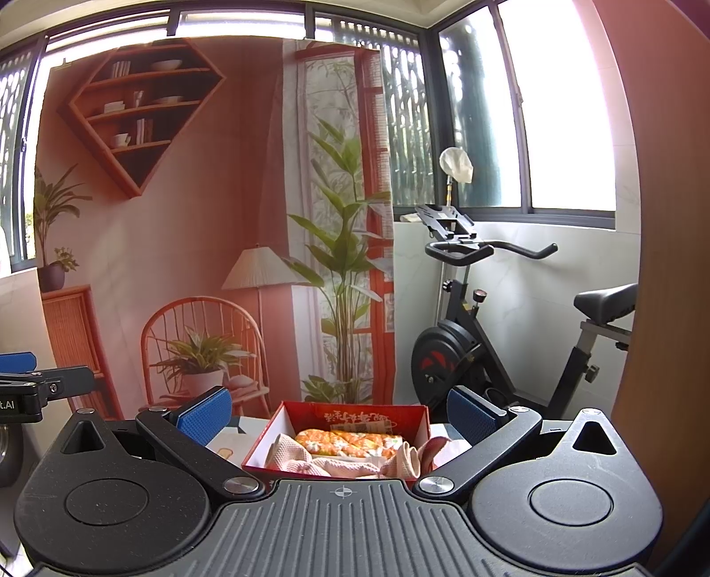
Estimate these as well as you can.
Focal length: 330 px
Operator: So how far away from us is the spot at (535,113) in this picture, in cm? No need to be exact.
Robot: 121
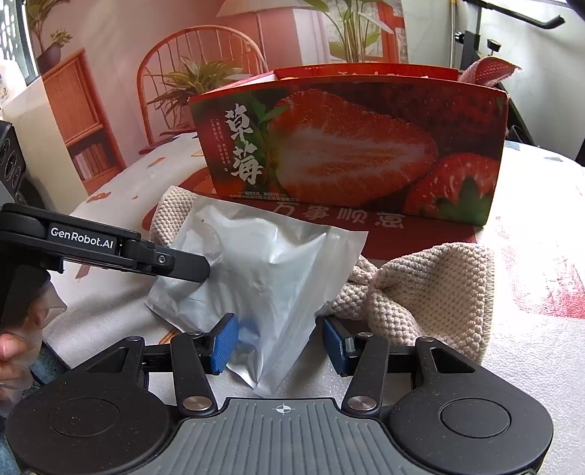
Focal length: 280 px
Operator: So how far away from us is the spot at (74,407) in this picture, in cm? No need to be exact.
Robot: 4
